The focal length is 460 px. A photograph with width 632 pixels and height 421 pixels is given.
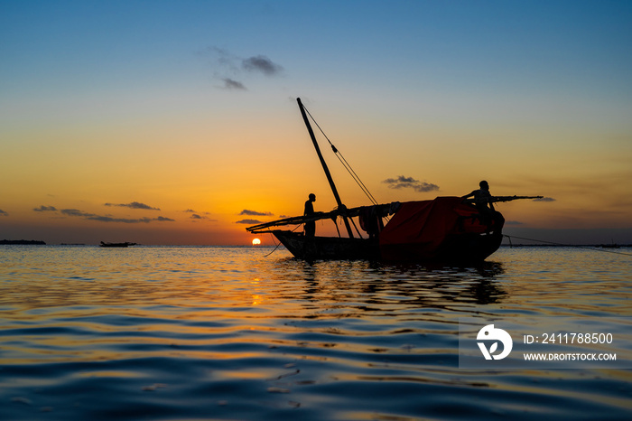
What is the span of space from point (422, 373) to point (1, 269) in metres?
22.1

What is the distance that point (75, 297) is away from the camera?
1025cm

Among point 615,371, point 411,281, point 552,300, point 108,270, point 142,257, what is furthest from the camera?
point 142,257

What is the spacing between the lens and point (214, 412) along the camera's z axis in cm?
313

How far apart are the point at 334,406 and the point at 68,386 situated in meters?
2.22

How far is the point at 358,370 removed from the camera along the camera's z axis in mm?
4125

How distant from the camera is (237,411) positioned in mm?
3141

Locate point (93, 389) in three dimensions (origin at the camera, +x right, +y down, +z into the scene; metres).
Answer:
(-1.78, 1.43, 3.63)

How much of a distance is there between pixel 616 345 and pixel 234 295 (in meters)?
7.61

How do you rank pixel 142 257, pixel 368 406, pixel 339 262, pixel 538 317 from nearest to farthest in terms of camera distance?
pixel 368 406 < pixel 538 317 < pixel 339 262 < pixel 142 257

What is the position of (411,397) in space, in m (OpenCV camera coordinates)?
(0.72, 1.40, 3.42)

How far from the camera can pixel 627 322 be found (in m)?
6.93

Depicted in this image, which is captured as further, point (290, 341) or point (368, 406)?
point (290, 341)

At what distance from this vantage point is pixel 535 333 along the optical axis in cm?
584

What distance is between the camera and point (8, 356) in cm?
479

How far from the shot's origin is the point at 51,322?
7.00 metres

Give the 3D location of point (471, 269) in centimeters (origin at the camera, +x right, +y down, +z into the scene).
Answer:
(646, 245, 1889)

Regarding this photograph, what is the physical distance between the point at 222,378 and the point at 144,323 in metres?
3.40

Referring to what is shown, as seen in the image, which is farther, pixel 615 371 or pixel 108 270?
pixel 108 270

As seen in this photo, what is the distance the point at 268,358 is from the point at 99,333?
111 inches

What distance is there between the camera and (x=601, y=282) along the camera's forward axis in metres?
14.4

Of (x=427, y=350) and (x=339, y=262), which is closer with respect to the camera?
(x=427, y=350)

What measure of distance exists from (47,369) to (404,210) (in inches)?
757
